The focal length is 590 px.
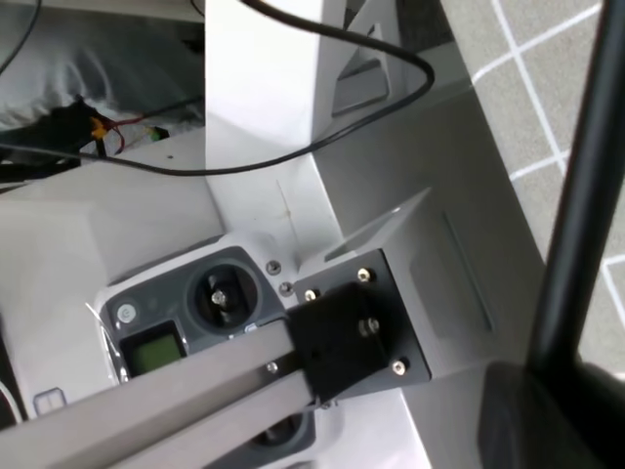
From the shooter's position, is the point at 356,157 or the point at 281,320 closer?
the point at 281,320

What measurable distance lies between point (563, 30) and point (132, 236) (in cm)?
37.5

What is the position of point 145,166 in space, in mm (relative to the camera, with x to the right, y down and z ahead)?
(-128, -71, 491)

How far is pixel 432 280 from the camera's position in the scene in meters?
0.386

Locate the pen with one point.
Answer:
(586, 194)

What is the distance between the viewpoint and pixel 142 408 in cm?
21.8

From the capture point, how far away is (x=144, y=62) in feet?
3.612

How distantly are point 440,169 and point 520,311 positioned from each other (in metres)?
0.145

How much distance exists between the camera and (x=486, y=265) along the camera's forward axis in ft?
1.722

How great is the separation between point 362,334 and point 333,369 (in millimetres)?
30

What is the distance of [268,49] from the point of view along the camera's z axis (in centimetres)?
40.8

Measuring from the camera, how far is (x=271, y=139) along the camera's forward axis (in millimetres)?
468

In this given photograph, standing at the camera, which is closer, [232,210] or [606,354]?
[606,354]

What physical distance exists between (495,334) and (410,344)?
0.226 m

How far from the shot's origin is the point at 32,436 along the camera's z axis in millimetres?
191

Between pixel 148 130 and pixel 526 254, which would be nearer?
pixel 526 254

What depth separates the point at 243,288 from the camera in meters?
0.441

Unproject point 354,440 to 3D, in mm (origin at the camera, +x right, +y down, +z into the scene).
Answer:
(43, 156, 494)
